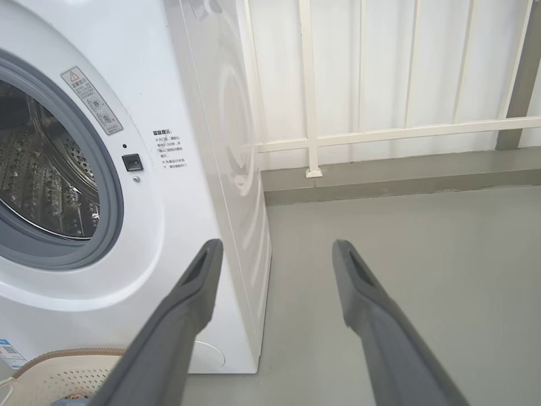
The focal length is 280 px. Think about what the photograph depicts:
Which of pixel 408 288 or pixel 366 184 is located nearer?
pixel 408 288

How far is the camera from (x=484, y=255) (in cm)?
74.0

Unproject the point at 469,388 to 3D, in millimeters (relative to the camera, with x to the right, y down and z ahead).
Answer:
(342, 319, 466)

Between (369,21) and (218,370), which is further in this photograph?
(369,21)

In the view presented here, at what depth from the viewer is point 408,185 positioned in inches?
41.71

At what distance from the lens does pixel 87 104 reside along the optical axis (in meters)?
0.31

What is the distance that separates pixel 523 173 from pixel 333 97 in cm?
75.1

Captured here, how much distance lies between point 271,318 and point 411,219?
0.58 m

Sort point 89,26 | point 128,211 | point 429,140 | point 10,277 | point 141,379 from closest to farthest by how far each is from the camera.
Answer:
1. point 141,379
2. point 89,26
3. point 128,211
4. point 10,277
5. point 429,140

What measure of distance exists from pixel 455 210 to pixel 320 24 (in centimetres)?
79.3

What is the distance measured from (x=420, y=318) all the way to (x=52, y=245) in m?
0.73

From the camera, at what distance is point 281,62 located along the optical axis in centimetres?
102.3

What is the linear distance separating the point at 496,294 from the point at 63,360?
2.973 feet

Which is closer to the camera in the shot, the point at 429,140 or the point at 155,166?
the point at 155,166

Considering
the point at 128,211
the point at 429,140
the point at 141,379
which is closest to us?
the point at 141,379

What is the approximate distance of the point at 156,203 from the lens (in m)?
0.36

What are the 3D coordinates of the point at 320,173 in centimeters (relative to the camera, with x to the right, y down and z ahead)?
(20.8, -12.1, 117.2)

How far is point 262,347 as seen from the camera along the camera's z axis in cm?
59.1

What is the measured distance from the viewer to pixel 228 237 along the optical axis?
398 mm

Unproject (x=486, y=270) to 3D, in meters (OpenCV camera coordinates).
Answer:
(0.542, 0.170, 0.694)

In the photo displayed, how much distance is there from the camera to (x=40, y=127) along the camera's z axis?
2.009 feet

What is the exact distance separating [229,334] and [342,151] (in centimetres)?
96.7

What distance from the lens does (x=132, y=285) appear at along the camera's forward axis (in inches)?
17.25
